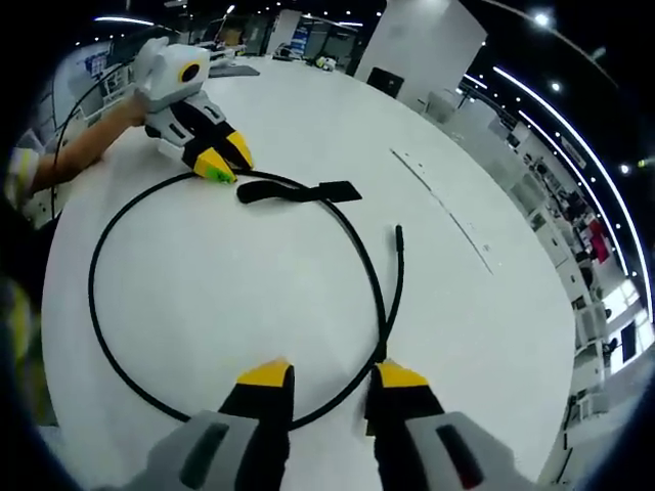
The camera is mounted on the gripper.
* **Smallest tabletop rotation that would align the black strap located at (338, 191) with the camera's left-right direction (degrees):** 31
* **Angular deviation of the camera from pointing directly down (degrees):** 40
